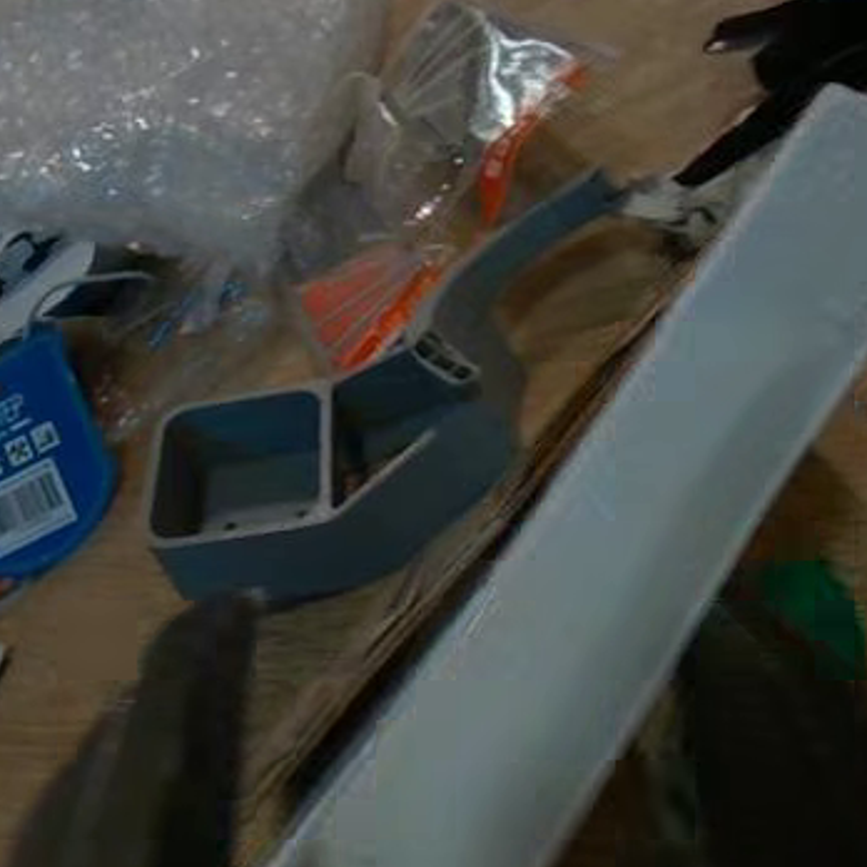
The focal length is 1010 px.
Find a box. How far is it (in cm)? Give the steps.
Position in the image: (626, 531)
Edge pixels: (508, 546), (679, 658)
Size in the image = √((679 − 508)² + (658 − 546)²) = 204 px
Real size ≈ 1.9 cm
Distance from the camera = focal length × real size ÷ size in the image = 1010 × 1.9 ÷ 204 = 9.4 cm
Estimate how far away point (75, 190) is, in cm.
35.5
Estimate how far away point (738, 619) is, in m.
0.089
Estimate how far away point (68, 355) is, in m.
0.432
